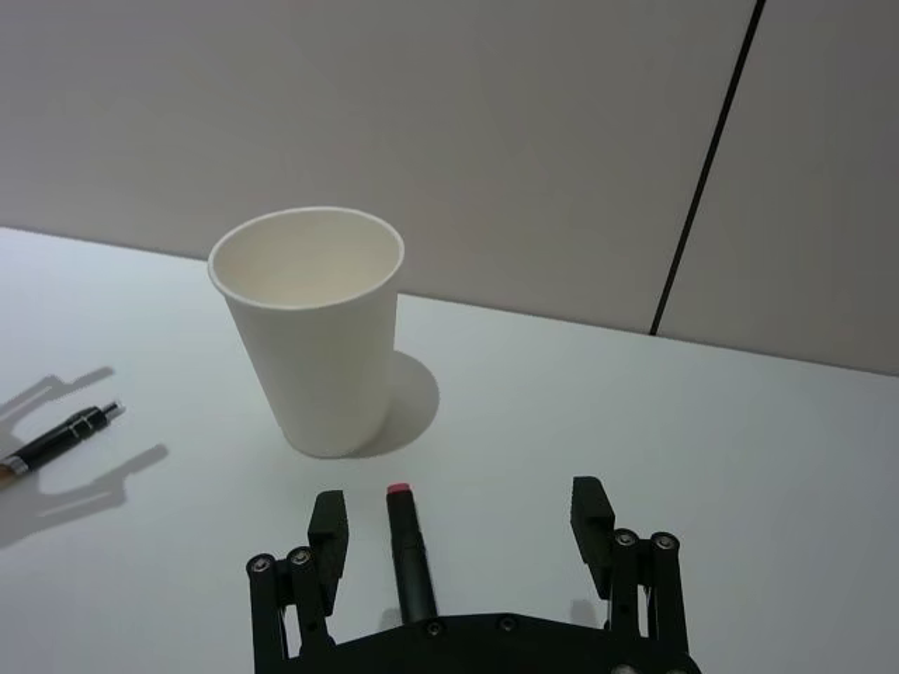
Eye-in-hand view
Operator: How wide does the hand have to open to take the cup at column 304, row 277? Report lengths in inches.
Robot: Just about 2.9 in.
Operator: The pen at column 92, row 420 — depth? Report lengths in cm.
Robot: The pen at column 92, row 420 sits about 30.5 cm away.
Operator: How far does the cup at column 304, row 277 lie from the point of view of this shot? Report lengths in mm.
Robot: I'd estimate 292 mm.
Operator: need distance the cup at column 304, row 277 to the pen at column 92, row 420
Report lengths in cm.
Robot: Roughly 14.5 cm.
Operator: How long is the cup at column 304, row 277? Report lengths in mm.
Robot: close to 121 mm
